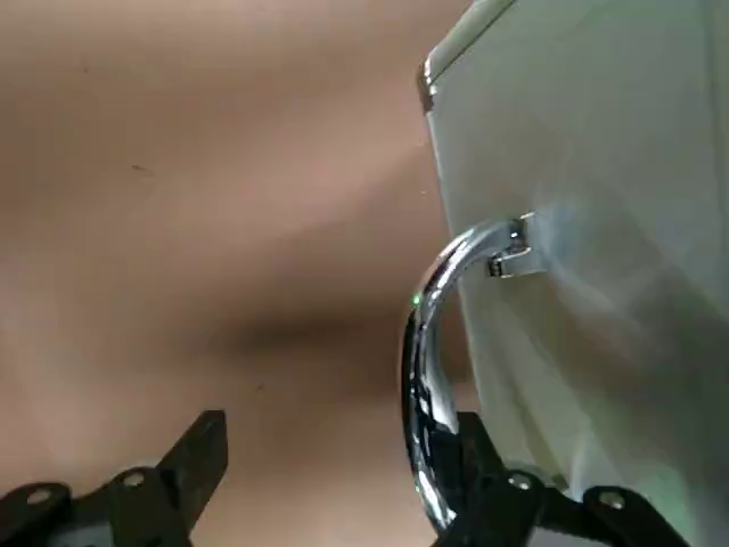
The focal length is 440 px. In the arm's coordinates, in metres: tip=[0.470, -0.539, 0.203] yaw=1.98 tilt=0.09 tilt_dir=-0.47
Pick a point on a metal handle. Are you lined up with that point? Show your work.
Metal handle: at (499, 244)
Spot straight below the gripper: (377, 297)
Error right in the image ≈ 0.059 m
Error up in the image ≈ 0.059 m
Image right, in the arm's axes = (cos(yaw), sin(yaw)) = (cos(1.98), sin(1.98)) = (-0.398, 0.917)
Image up, in the arm's axes = (-sin(yaw), cos(yaw)) = (-0.917, -0.398)
Move = error right × image right + error up × image up = 0.059 × (-0.398, 0.917) + 0.059 × (-0.917, -0.398) = (-0.078, 0.031) m
New position = tip + move = (0.470, -0.539) + (-0.078, 0.031) = (0.392, -0.508) m
Length of the move = √((-0.078)² + 0.031²) = 0.084 m
Lined up (within 0.02 m)? 0.084 ≥ 0.02, so no
